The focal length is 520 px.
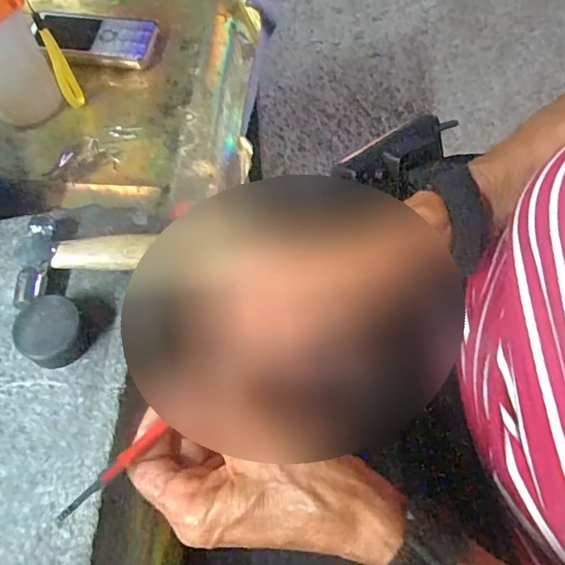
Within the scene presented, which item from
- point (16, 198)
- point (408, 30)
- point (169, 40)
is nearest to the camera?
point (16, 198)

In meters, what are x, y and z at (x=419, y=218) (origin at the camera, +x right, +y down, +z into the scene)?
(0.072, -0.034, 0.276)

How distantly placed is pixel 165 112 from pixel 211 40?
102 millimetres

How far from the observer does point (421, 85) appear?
1171mm

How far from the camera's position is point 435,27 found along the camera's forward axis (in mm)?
1247

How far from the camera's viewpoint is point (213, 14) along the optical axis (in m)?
0.508

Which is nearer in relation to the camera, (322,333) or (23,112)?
(322,333)

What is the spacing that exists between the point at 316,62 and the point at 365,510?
116.1 cm

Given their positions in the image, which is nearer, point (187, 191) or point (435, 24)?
point (187, 191)

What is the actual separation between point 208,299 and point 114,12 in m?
0.400

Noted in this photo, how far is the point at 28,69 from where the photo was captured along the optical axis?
410 millimetres

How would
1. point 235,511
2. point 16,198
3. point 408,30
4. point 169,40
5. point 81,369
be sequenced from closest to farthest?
1. point 235,511
2. point 81,369
3. point 16,198
4. point 169,40
5. point 408,30

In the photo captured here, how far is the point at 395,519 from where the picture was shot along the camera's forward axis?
0.730 ft

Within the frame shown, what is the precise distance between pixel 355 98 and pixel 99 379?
1032mm

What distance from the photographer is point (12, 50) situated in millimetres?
391

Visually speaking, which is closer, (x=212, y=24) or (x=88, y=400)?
(x=88, y=400)

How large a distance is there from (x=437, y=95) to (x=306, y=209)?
3.327 feet

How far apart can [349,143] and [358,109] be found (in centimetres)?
11.6

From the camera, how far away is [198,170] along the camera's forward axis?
435 millimetres

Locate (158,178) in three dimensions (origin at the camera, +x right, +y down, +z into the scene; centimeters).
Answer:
(-10.3, -8.6, 42.0)

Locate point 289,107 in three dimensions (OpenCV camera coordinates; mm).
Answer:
(15, -400, 1158)

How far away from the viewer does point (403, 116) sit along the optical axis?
1.122 meters

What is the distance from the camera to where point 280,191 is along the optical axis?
0.264 metres
